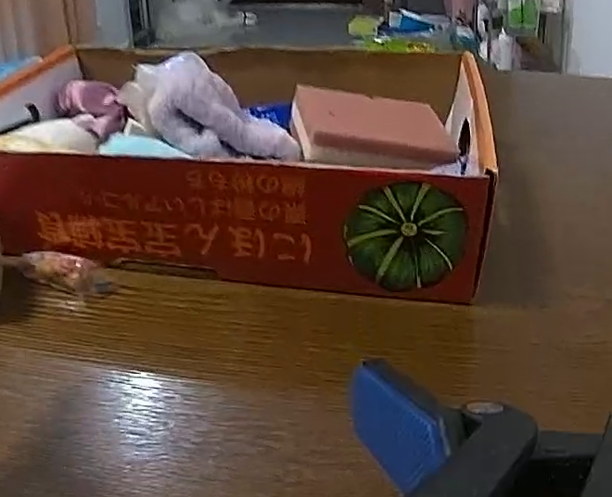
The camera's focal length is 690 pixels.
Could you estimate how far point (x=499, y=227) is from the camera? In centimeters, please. Somewhere near 41.0 centimeters.
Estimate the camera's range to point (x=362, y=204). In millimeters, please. Roughly 319 millimeters from the viewpoint.
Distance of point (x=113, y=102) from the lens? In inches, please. Its depth is about 19.7 inches.
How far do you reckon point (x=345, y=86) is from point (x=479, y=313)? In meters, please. It comes to 0.246 meters.
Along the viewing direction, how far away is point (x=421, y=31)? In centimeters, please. Around 287.9 centimeters.
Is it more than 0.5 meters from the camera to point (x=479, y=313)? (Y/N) N
